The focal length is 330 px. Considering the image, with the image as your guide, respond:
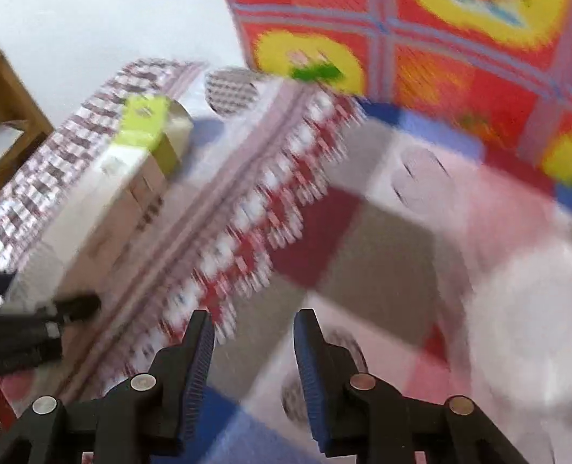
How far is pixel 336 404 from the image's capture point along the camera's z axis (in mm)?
73

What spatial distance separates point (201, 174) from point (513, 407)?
1.013ft

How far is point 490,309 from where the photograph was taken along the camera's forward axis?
0.19 m

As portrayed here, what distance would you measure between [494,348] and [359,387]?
0.16 meters

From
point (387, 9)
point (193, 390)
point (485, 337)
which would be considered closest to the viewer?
point (193, 390)

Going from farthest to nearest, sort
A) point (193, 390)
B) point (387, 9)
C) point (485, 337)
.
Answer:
1. point (387, 9)
2. point (485, 337)
3. point (193, 390)

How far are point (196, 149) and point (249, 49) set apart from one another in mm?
151

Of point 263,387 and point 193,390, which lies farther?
point 263,387

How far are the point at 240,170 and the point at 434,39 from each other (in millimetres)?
220

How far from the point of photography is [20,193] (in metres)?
0.33

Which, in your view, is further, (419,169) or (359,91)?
(359,91)

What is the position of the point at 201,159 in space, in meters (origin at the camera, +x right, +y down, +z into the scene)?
(-0.078, -0.068, 0.299)

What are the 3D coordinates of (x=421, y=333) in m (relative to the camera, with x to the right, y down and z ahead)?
(0.088, 0.065, 0.195)

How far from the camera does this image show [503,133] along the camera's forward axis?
27.6 cm

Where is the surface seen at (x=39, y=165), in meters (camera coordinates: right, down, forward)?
(-0.326, -0.091, 0.349)

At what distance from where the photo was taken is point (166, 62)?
41.4 centimetres

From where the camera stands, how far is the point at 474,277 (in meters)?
0.21

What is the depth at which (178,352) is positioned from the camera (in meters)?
0.09

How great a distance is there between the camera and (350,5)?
0.846 feet

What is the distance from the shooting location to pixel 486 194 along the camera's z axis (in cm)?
24.3

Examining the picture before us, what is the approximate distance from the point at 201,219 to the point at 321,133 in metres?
0.13

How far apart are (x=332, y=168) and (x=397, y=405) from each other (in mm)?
226
